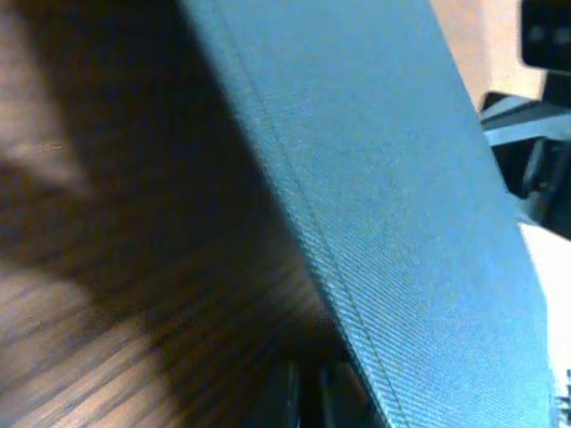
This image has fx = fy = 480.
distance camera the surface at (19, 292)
9.8 cm.

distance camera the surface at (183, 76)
14.6 cm.

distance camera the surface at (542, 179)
25.6 cm.

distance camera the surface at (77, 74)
11.5 cm.

